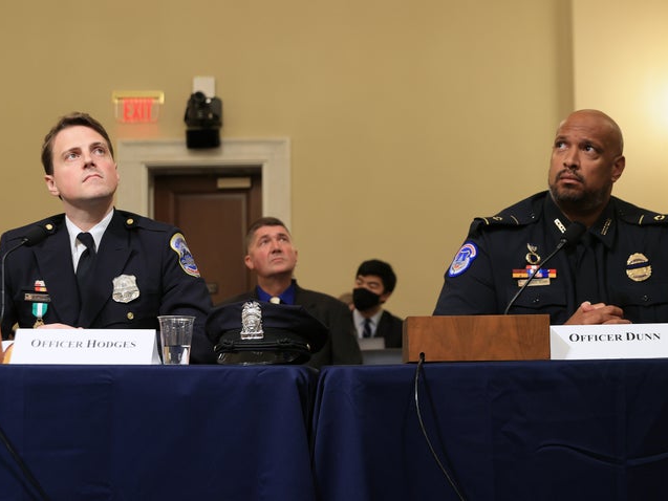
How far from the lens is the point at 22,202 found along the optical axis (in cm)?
613

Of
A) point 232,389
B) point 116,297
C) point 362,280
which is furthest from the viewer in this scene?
point 362,280

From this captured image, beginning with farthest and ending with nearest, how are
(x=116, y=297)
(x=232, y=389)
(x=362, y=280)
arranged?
1. (x=362, y=280)
2. (x=116, y=297)
3. (x=232, y=389)

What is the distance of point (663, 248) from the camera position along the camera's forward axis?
279cm

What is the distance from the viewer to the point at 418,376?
1.75 metres

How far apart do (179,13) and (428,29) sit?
1.59m

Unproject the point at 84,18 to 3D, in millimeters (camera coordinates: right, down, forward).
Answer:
(-1601, -1490, 6245)

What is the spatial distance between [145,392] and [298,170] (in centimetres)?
450

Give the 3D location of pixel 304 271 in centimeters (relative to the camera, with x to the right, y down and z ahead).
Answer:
(-18, 13, 611)

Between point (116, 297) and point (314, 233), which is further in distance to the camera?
point (314, 233)

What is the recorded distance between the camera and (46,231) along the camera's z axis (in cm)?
251

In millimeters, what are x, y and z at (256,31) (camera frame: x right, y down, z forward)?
(-495, -1395, 6215)

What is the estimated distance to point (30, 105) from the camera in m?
6.17

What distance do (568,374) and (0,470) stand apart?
1028 mm

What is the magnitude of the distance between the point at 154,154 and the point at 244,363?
4491 millimetres

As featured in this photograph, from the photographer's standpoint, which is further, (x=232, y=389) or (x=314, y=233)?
(x=314, y=233)

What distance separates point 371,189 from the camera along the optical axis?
6.13 metres

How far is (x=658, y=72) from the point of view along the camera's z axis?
5.70m

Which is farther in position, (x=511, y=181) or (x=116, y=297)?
(x=511, y=181)

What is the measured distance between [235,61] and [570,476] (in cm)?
484

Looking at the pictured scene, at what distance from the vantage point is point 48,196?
242 inches

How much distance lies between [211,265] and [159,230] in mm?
3555

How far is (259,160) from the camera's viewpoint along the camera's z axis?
6.17 metres
